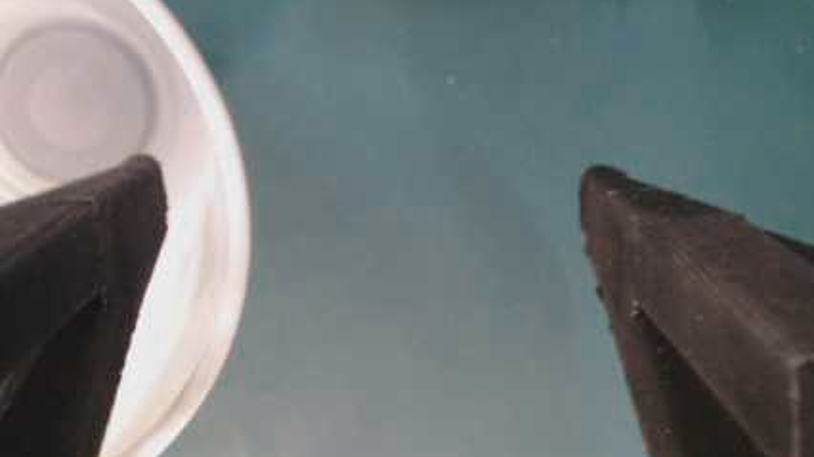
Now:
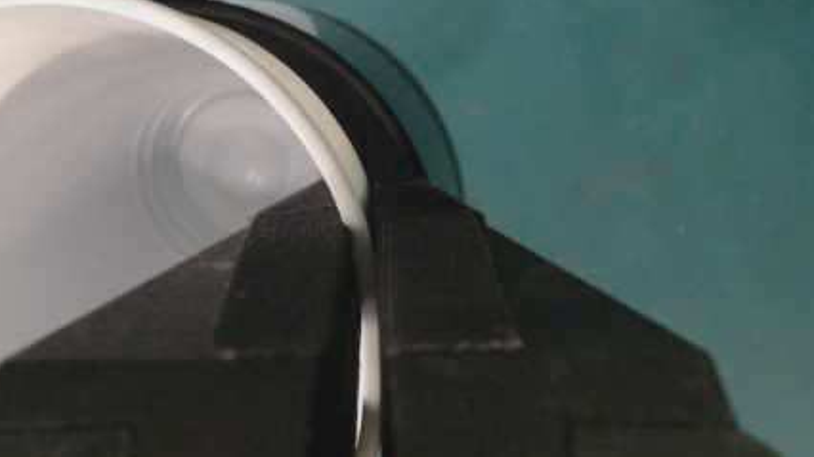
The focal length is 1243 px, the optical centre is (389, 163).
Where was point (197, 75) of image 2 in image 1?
moved
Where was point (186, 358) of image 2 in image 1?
on the gripper
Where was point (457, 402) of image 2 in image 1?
on the gripper
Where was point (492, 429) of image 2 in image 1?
on the gripper
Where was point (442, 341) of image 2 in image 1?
on the gripper
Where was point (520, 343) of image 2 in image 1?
on the gripper
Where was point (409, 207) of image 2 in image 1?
on the gripper
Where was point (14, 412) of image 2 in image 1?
on the gripper
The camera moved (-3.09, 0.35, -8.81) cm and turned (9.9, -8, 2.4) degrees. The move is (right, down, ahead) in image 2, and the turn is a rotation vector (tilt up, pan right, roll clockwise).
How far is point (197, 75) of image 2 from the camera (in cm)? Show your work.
Same point in image 1: it moved, so can't triangulate
Estimated depth ≈ 17.0 cm
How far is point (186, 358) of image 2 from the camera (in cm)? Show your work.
Same point in image 1: it moves with the camera, so can't triangulate
Estimated depth ≈ 8.9 cm
